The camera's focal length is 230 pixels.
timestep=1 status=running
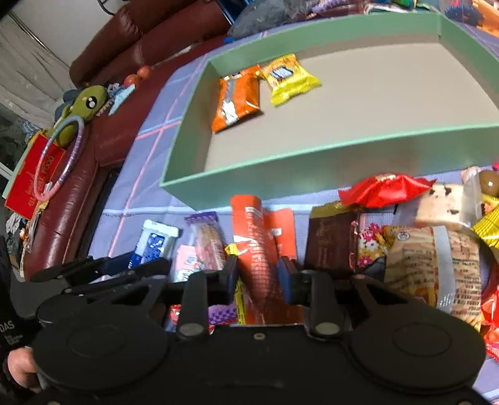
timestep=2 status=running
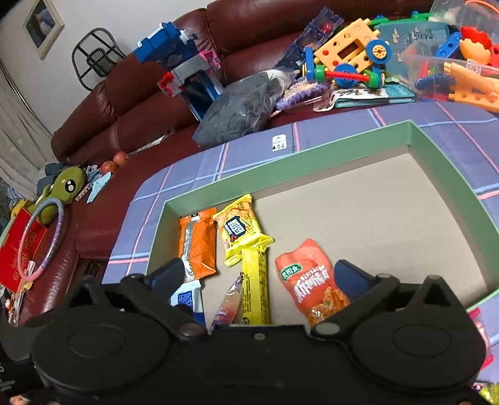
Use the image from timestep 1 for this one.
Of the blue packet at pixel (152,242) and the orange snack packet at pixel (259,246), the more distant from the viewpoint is the blue packet.
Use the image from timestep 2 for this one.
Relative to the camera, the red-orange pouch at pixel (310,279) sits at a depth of 21.5 centimeters.
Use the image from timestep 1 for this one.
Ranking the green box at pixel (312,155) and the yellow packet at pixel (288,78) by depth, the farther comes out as the yellow packet.
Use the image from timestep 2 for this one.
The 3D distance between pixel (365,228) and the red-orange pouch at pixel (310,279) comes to 8.8 centimeters.
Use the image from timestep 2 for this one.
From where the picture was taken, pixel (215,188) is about 32.2 centimeters away.
